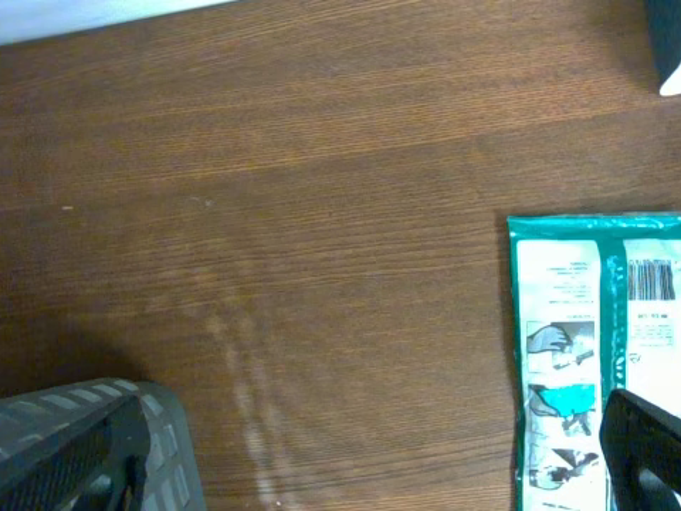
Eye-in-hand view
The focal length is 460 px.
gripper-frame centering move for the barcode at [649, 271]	Right: 205 millimetres, down: 91 millimetres
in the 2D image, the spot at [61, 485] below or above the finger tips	Below
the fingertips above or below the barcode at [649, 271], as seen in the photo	Below
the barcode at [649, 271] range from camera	347 millimetres
